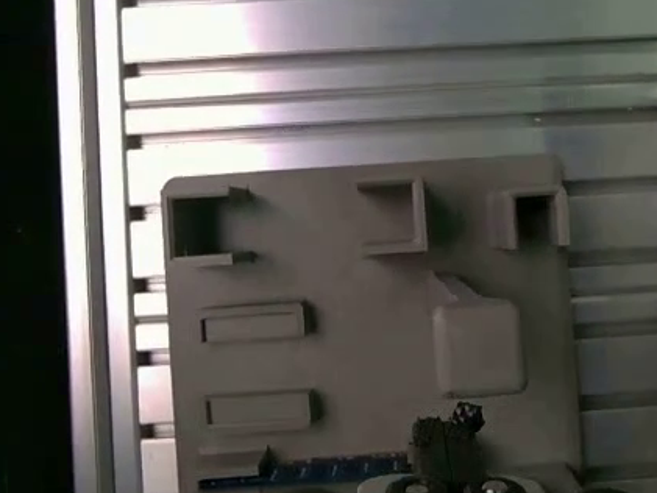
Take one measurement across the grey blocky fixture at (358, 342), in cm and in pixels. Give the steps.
Physical size ~ 21.7 cm
Endpoints: (170, 355), (570, 329)
Size in the image = sqrt((570 - 170)**2 + (355 - 329)**2) = 401 px
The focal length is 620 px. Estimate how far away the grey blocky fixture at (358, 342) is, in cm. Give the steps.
Depth = focal length * physical size / size in the image = 620 * 21.7 / 401 = 33.6 cm
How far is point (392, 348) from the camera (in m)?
0.333
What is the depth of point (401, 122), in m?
0.343
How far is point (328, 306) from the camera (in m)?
0.332
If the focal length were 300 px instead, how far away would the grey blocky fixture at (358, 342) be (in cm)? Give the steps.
Depth = focal length * physical size / size in the image = 300 * 21.7 / 401 = 16.2 cm
